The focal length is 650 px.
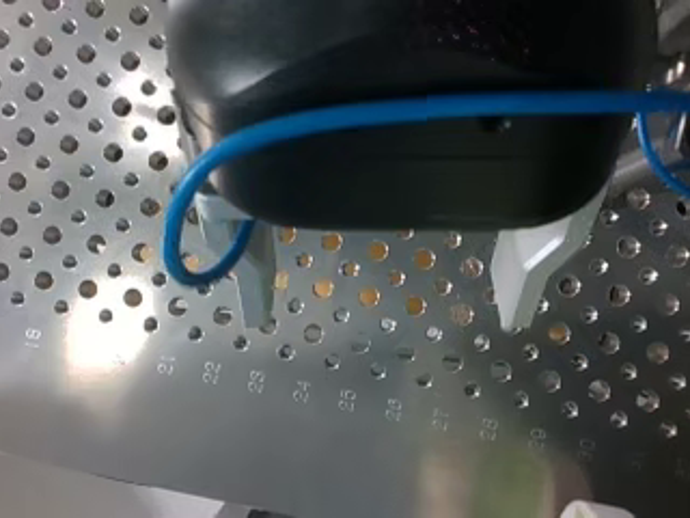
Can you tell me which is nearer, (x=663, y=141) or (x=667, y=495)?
(x=663, y=141)

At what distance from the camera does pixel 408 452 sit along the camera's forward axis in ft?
0.91

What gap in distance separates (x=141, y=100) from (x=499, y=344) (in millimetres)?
186

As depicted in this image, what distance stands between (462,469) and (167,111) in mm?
200

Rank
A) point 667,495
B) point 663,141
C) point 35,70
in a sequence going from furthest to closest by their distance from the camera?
point 35,70 > point 667,495 > point 663,141

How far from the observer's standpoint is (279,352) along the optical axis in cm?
28.2

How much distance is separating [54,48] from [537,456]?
272 mm

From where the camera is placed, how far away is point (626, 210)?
0.896ft

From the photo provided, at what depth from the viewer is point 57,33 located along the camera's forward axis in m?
0.29

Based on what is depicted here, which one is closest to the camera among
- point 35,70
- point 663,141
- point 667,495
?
point 663,141

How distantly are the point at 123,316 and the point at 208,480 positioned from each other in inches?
3.15

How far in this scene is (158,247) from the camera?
0.28 m

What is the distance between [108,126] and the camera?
11.32 inches

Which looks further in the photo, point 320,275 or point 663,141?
point 320,275

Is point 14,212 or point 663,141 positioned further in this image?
point 14,212

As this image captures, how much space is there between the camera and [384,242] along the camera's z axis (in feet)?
0.92

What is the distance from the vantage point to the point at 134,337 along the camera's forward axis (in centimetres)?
28.5

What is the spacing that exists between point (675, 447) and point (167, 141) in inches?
9.84

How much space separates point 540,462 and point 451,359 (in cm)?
5.6

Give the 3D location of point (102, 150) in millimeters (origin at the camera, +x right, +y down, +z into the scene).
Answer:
(-106, -47, 287)

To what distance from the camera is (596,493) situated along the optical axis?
0.27 meters

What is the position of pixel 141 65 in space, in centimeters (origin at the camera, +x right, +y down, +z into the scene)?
(-8.8, -8.4, 28.7)

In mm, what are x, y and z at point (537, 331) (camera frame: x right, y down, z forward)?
(81, 30, 274)
